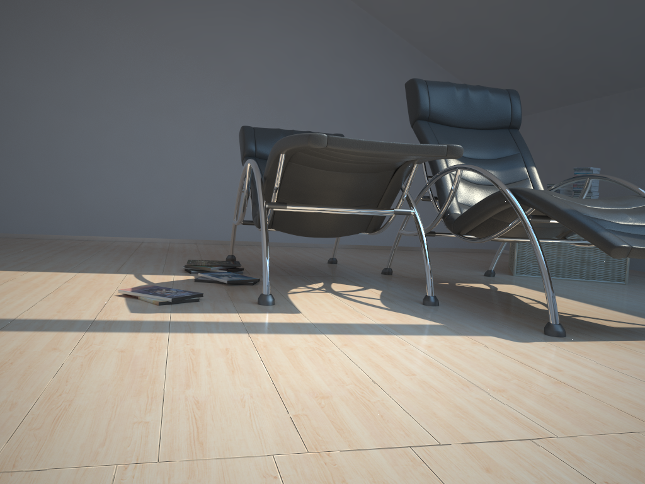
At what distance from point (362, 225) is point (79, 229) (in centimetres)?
326

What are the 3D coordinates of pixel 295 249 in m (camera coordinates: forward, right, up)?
(5.35, -0.26, -0.08)

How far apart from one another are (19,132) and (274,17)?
2.60 metres

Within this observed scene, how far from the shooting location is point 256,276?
327cm

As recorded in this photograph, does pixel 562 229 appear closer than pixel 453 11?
Yes

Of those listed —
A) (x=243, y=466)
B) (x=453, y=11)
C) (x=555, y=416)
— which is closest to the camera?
(x=243, y=466)

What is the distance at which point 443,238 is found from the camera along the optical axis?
20.1 ft

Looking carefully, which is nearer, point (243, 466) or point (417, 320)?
point (243, 466)

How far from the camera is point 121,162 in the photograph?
5.25 m

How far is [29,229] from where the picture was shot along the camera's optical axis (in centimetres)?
510

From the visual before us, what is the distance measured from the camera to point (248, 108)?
217 inches

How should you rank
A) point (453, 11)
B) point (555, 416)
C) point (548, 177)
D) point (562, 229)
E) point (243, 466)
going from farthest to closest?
point (548, 177)
point (453, 11)
point (562, 229)
point (555, 416)
point (243, 466)

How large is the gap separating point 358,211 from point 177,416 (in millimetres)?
1733

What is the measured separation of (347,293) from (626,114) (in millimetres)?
3285

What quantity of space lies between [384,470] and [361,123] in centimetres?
515

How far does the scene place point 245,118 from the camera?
551 cm

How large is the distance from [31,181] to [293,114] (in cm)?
252

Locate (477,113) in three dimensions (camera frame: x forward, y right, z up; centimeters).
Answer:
(349, 97, 80)

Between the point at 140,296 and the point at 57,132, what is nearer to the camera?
the point at 140,296

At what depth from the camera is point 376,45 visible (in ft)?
19.0

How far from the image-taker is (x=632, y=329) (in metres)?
2.23

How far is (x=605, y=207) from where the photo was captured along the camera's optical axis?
2.33 meters

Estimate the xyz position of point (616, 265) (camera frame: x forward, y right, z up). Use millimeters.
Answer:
(3807, 2003, -157)
